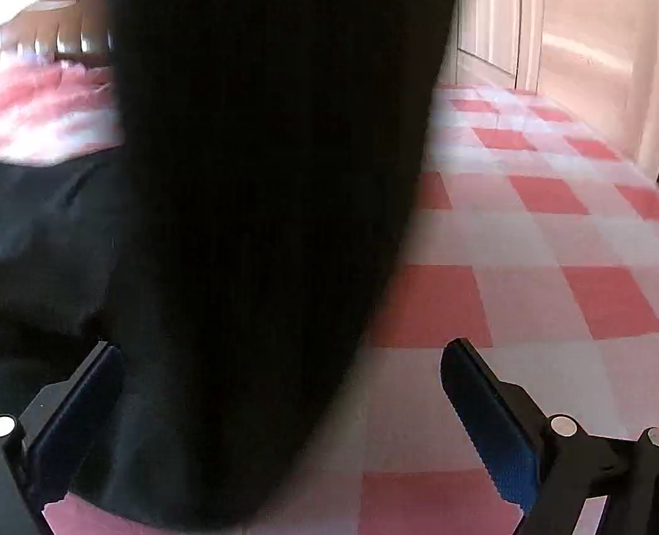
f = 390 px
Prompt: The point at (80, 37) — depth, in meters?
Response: Somewhere near 1.363 meters.

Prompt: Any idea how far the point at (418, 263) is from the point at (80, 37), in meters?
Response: roughly 2.046 meters

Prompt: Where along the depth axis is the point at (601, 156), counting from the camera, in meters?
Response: I'd estimate 0.319 meters.

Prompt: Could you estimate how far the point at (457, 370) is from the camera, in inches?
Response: Maybe 4.1 inches.

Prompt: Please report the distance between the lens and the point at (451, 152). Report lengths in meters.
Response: 0.319 meters from the camera.

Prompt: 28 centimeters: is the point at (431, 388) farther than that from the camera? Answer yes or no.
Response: no

